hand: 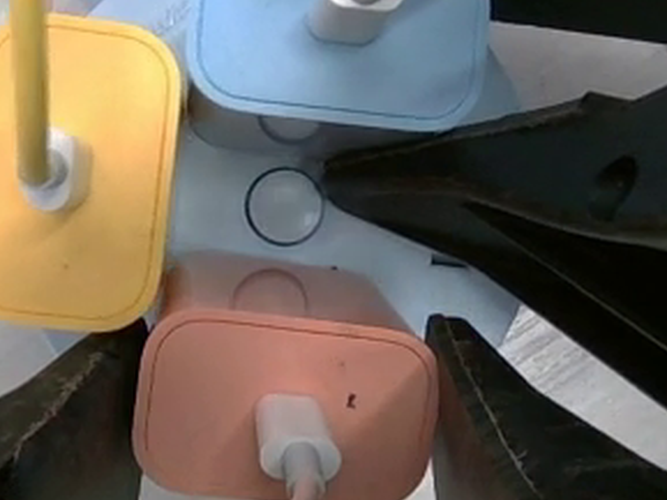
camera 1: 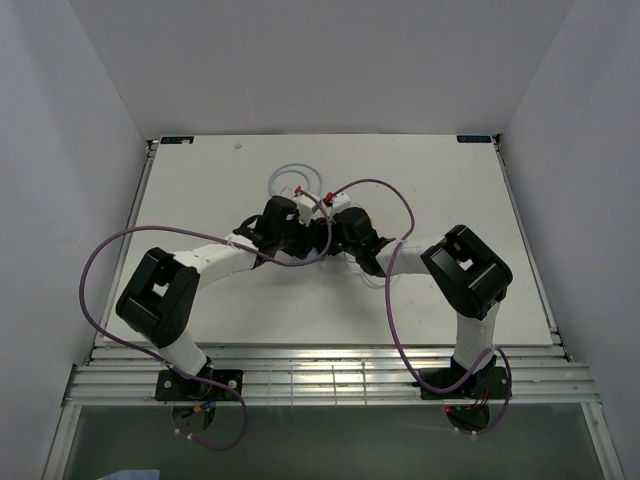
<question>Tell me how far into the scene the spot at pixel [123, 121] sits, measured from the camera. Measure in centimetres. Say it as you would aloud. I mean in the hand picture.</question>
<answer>Thirteen centimetres</answer>
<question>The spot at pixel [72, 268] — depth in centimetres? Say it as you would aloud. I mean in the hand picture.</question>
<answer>Thirteen centimetres</answer>
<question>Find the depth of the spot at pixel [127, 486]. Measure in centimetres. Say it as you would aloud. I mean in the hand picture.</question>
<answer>Thirteen centimetres</answer>
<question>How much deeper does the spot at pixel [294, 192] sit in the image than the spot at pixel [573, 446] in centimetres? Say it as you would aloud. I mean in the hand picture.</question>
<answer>Eight centimetres</answer>
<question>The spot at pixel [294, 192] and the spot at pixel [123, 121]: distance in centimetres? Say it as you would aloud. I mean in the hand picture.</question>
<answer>Five centimetres</answer>
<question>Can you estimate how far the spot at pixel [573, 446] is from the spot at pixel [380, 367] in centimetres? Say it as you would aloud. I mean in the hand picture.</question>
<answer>Four centimetres</answer>
